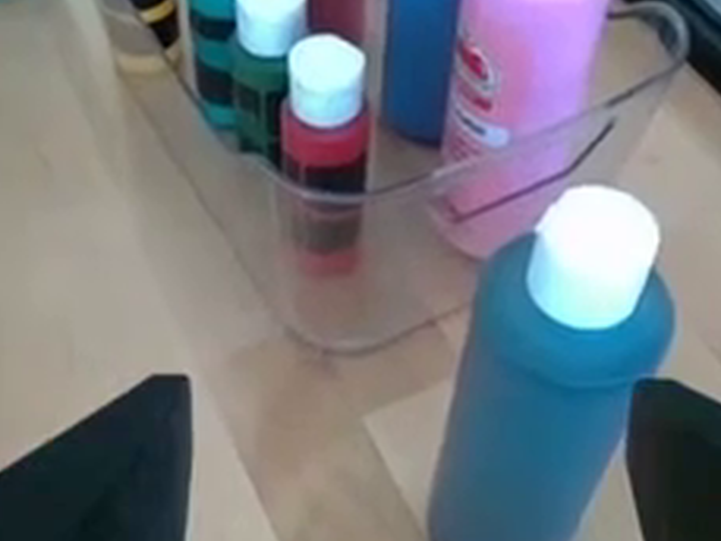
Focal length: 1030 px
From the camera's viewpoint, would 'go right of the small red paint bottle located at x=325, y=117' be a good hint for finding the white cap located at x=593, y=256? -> Yes.
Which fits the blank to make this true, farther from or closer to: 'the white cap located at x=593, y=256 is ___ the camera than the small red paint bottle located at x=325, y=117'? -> Closer to.
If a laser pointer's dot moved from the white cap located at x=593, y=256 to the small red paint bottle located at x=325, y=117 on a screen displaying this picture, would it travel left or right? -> Left.
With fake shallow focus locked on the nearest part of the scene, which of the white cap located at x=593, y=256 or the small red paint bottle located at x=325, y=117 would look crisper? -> The white cap.
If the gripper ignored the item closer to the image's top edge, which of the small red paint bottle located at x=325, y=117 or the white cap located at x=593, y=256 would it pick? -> The white cap.
